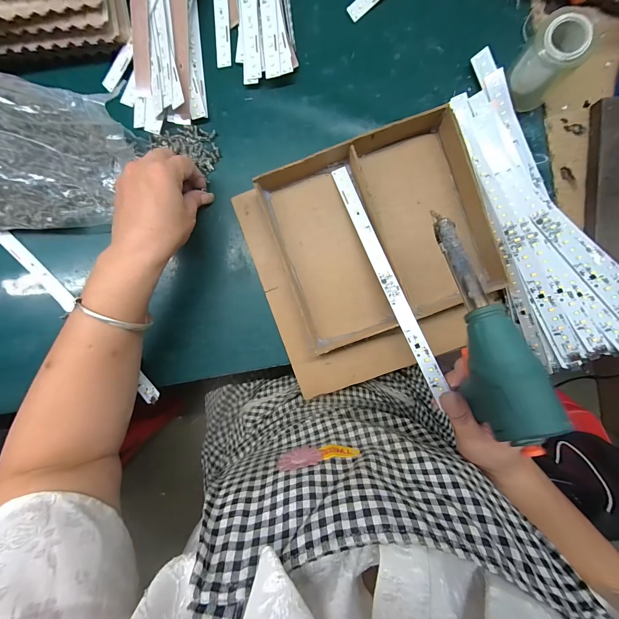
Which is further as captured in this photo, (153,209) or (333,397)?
(333,397)

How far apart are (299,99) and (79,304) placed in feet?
1.032

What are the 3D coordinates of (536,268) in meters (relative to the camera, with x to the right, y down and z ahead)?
(0.236, -0.043, 0.288)

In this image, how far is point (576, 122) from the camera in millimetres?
310

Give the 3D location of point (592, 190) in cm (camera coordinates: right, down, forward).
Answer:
(31.0, -13.1, 30.3)

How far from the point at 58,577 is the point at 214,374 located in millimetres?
189

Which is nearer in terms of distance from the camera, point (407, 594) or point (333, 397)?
point (407, 594)

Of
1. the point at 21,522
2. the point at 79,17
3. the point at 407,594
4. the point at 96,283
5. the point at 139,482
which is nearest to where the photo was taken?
the point at 407,594

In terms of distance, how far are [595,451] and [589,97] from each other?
613 mm

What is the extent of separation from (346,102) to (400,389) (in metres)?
0.392

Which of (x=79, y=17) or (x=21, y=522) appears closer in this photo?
(x=21, y=522)

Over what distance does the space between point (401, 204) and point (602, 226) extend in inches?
8.38

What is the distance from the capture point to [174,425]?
3.473ft

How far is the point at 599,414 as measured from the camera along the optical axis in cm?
99.2

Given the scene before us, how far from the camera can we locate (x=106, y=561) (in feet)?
0.618

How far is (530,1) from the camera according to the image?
1.003 feet

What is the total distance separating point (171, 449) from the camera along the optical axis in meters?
1.035

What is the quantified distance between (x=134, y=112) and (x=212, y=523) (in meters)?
0.428

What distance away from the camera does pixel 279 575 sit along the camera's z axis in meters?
0.149

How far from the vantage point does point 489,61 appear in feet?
0.979

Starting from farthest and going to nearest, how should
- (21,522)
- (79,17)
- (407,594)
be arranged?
(79,17), (21,522), (407,594)

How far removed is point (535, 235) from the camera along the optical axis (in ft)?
0.947

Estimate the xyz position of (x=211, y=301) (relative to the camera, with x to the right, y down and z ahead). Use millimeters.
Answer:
(-121, -10, 341)
